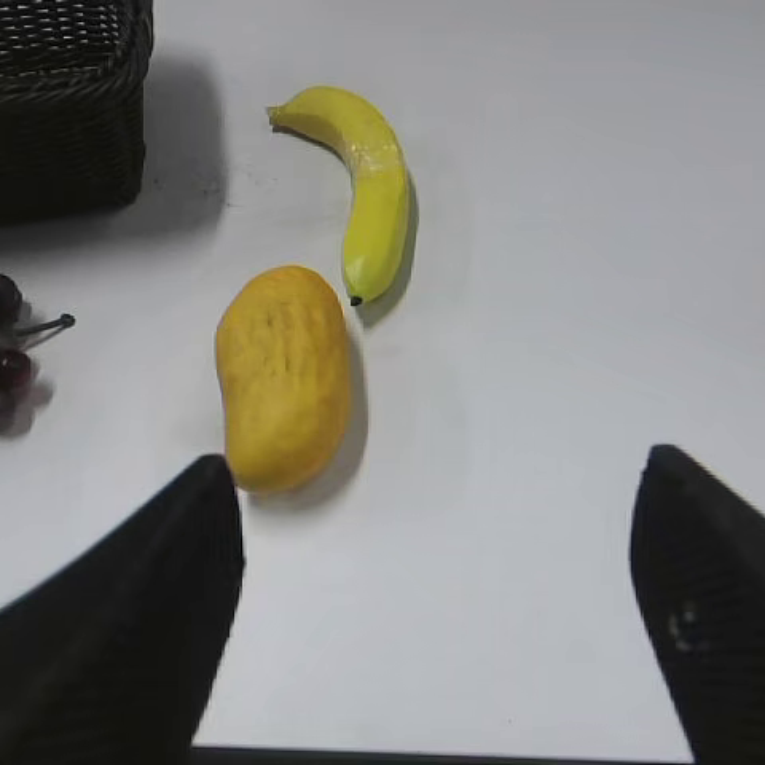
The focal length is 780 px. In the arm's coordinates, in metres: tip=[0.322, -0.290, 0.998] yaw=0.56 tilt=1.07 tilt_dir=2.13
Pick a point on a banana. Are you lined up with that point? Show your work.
Banana: at (327, 115)
Spot straight below the gripper: below the image
Offset right in the image ≈ -0.061 m
Offset up in the image ≈ 0.356 m
Image right, in the arm's axes = (cos(yaw), sin(yaw)) = (cos(0.56), sin(0.56)) = (0.847, 0.531)
Image up, in the arm's axes = (-sin(yaw), cos(yaw)) = (-0.531, 0.847)
Move = offset right × image right + offset up × image up = -0.061 × (0.847, 0.531) + 0.356 × (-0.531, 0.847) = (-0.241, 0.269) m
Target = tip + move = (0.322, -0.290) + (-0.241, 0.269) = (0.081, -0.021) m
Distance to move = √((-0.241)² + 0.269²) = 0.361 m
Lined up (within 0.02 m)? 0.361 ≥ 0.02, so no
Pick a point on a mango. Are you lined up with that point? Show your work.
Mango: at (281, 333)
Spot straight below the gripper: below the image
Offset right in the image ≈ -0.066 m
Offset up in the image ≈ 0.166 m
Image right, in the arm's axes = (cos(yaw), sin(yaw)) = (cos(0.56), sin(0.56)) = (0.847, 0.531)
Image up, in the arm's axes = (-sin(yaw), cos(yaw)) = (-0.531, 0.847)
Move = offset right × image right + offset up × image up = -0.066 × (0.847, 0.531) + 0.166 × (-0.531, 0.847) = (-0.144, 0.106) m
Target = tip + move = (0.322, -0.290) + (-0.144, 0.106) = (0.178, -0.184) m
Distance to move = √((-0.144)² + 0.106²) = 0.179 m
Lined up (within 0.02 m)? 0.179 ≥ 0.02, so no
